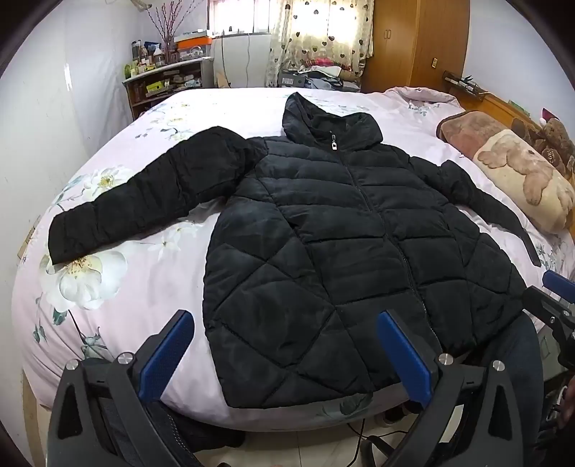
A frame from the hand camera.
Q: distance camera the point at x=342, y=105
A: It's 84.0 centimeters away.
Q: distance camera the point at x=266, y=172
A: It's 36.1 centimeters away.
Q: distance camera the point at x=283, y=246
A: It's 25.7 centimeters away.
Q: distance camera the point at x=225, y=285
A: It's 22.0 centimeters away.
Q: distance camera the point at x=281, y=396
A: It's 15.8 centimeters away.
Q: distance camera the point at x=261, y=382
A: It's 16.4 centimeters away.
